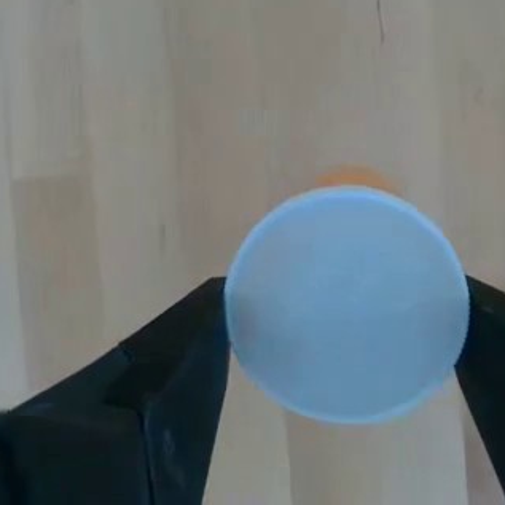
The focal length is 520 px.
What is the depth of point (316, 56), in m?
0.268
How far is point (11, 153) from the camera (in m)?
0.278
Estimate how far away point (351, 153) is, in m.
0.267
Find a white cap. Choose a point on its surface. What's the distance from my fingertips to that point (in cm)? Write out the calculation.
Where the fingertips would meet: pixel (339, 302), depth ~ 10.9 cm
White cap: pixel (348, 303), depth ~ 9.0 cm
Forward = object depth - fingertip depth = 9.0 - 10.9 = -1.9 cm
Right of the fingertips ~ 0.0 cm
Down from the fingertips ~ -0.3 cm
Distance = sqrt(forward**2 + right**2 + down**2) = sqrt((-1.9)**2 + 0.0**2 + (-0.3)**2) = 1.9 cm
